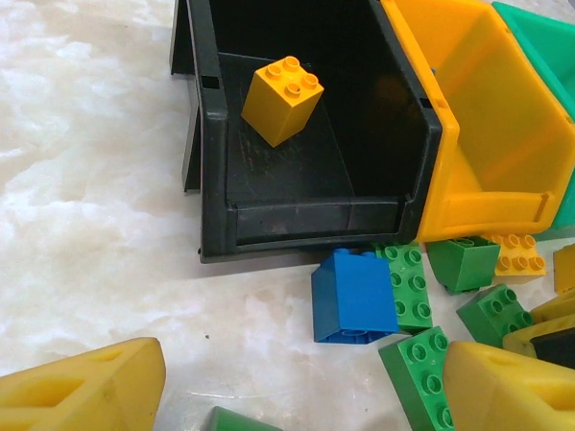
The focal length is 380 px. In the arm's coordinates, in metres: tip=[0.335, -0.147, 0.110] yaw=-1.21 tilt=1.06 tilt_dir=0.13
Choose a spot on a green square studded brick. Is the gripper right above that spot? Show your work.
Green square studded brick: pixel (404, 258)
Going straight down, the gripper lands at: (223, 402)
Gap right in the image ≈ 0.092 m
Gap up in the image ≈ 0.077 m
Image right, in the arm's axes = (cos(yaw), sin(yaw)) = (cos(-1.21), sin(-1.21)) = (0.353, -0.936)
Image up, in the arm's axes = (-sin(yaw), cos(yaw)) = (0.936, 0.353)
Move = gap right · image right + gap up · image up = 0.092 · (0.353, -0.936) + 0.077 · (0.936, 0.353) = (0.105, -0.059) m
New position = tip + move = (0.335, -0.147) + (0.105, -0.059) = (0.440, -0.206) m
Length of the move = √(0.105² + (-0.059)²) = 0.120 m
Lined up (within 0.02 m)? 0.120 ≥ 0.02, so no
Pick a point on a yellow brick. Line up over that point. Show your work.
Yellow brick: pixel (284, 93)
Going straight down, the gripper lands at: (223, 402)
Gap right in the image ≈ 0.007 m
Gap up in the image ≈ 0.159 m
Image right, in the arm's axes = (cos(yaw), sin(yaw)) = (cos(-1.21), sin(-1.21)) = (0.353, -0.936)
Image up, in the arm's axes = (-sin(yaw), cos(yaw)) = (0.936, 0.353)
Move = gap right · image right + gap up · image up = 0.007 · (0.353, -0.936) + 0.159 · (0.936, 0.353) = (0.151, 0.050) m
New position = tip + move = (0.335, -0.147) + (0.151, 0.050) = (0.486, -0.097) m
Length of the move = √(0.151² + 0.050²) = 0.159 m
Already lined up (within 0.02 m)? 0.159 ≥ 0.02, so no
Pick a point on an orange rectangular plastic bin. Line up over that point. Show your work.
Orange rectangular plastic bin: pixel (504, 167)
Going straight down, the gripper lands at: (223, 402)
Gap right in the image ≈ 0.186 m
Gap up in the image ≈ 0.165 m
Image right, in the arm's axes = (cos(yaw), sin(yaw)) = (cos(-1.21), sin(-1.21)) = (0.353, -0.936)
Image up, in the arm's axes = (-sin(yaw), cos(yaw)) = (0.936, 0.353)
Move = gap right · image right + gap up · image up = 0.186 · (0.353, -0.936) + 0.165 · (0.936, 0.353) = (0.220, -0.116) m
New position = tip + move = (0.335, -0.147) + (0.220, -0.116) = (0.555, -0.263) m
Length of the move = √(0.220² + (-0.116)²) = 0.249 m
Already lined up (within 0.02 m)? 0.249 ≥ 0.02, so no
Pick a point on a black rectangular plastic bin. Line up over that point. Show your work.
Black rectangular plastic bin: pixel (347, 183)
Going straight down, the gripper lands at: (223, 402)
Gap right in the image ≈ 0.066 m
Gap up in the image ≈ 0.136 m
Image right, in the arm's axes = (cos(yaw), sin(yaw)) = (cos(-1.21), sin(-1.21)) = (0.353, -0.936)
Image up, in the arm's axes = (-sin(yaw), cos(yaw)) = (0.936, 0.353)
Move = gap right · image right + gap up · image up = 0.066 · (0.353, -0.936) + 0.136 · (0.936, 0.353) = (0.151, -0.014) m
New position = tip + move = (0.335, -0.147) + (0.151, -0.014) = (0.486, -0.161) m
Length of the move = √(0.151² + (-0.014)²) = 0.152 m
Already lined up (within 0.02 m)? 0.152 ≥ 0.02, so no
